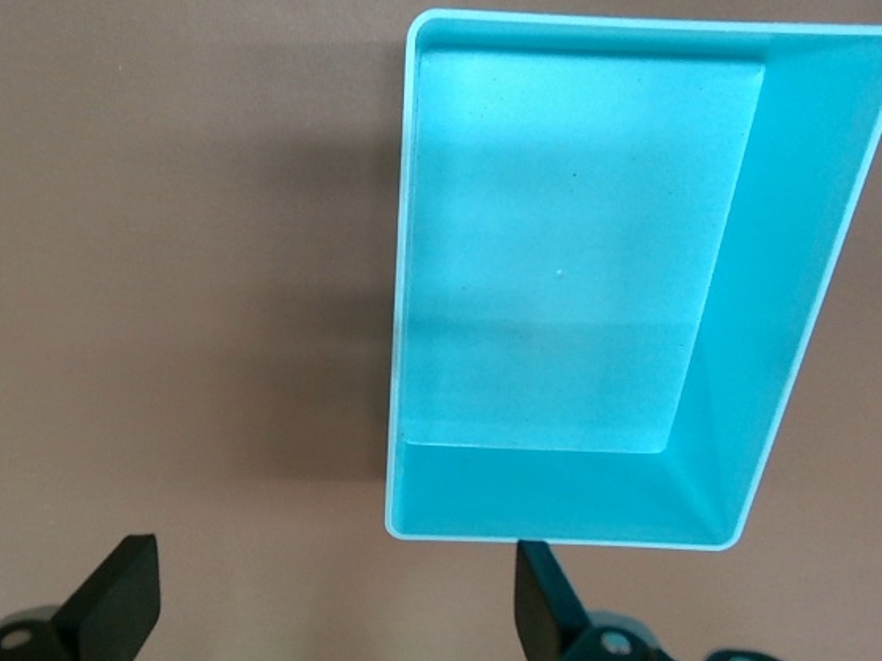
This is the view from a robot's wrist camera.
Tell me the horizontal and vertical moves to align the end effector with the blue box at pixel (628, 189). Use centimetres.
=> Pointing the fingers straight at the blue box calls for a shift of 18.1 cm to the right and 12.8 cm up.
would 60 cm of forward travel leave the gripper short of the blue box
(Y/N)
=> N
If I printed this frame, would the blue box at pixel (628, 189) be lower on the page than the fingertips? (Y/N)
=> N.
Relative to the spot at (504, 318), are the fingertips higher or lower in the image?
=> The fingertips are lower in the image.
